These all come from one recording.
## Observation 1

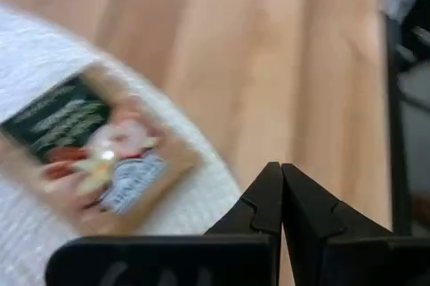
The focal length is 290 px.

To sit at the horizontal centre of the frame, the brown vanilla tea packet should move right.
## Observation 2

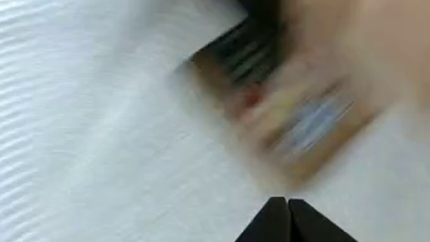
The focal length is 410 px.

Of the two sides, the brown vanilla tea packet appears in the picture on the right.
